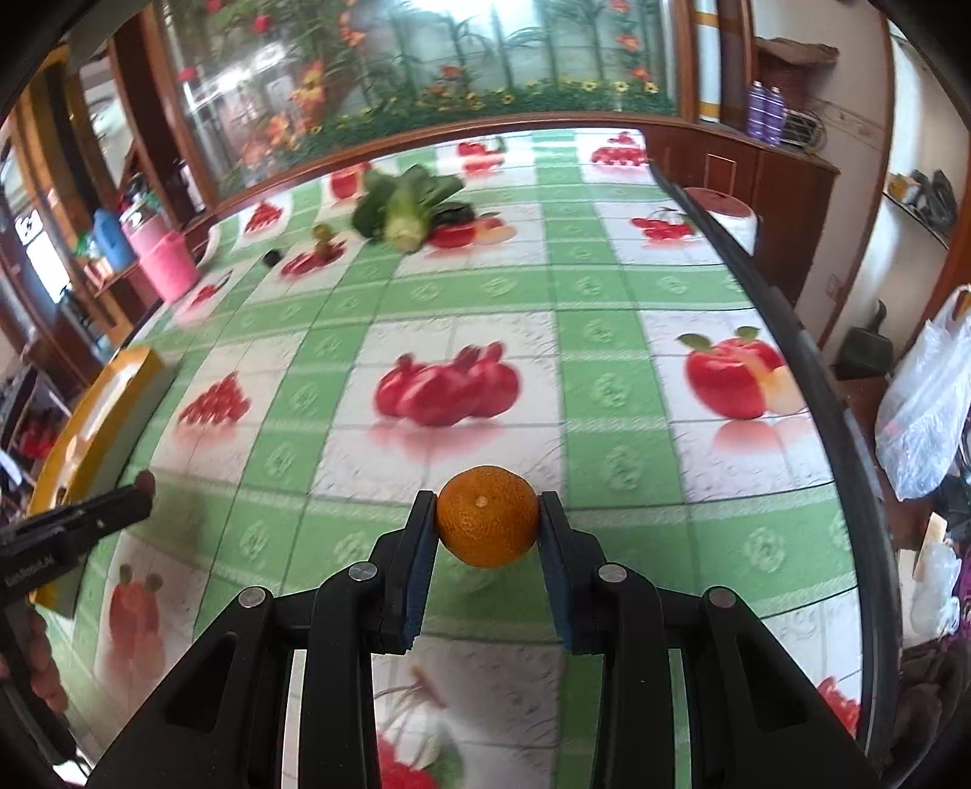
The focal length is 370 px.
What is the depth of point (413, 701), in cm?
11.3
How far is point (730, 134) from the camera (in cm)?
76.0
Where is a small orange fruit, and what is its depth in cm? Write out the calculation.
Location: (487, 513)
Opposite edges: (436, 516), (538, 516)
Apparent size = 538 - 436 = 102 px
Physical size ≈ 3.1 cm
Depth = focal length · physical size / apparent size = 370 · 3.1 / 102 = 11.2 cm
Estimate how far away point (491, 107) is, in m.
0.90
